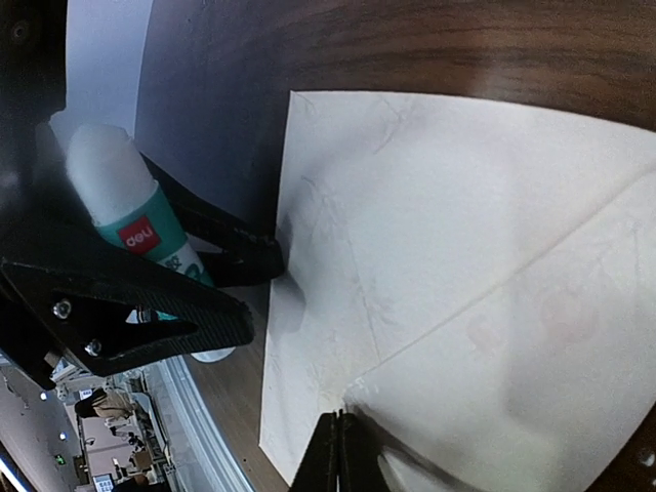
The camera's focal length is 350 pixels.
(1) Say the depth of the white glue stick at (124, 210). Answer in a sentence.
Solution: The white glue stick at (124, 210) sits about 7.9 cm away.
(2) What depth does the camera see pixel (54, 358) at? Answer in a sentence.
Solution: I'd say 10.2 cm.
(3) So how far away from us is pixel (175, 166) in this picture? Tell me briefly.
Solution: Somewhere near 23.4 cm.
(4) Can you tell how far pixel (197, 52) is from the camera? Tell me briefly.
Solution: Somewhere near 18.7 cm.
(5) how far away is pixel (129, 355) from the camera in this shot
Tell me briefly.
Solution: Close to 9.9 cm.
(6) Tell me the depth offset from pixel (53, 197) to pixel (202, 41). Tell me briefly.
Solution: About 9.2 cm further away.
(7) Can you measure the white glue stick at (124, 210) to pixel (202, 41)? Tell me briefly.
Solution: Roughly 15.5 cm in a straight line.
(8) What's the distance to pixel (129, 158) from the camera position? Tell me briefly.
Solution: Roughly 7.8 cm.
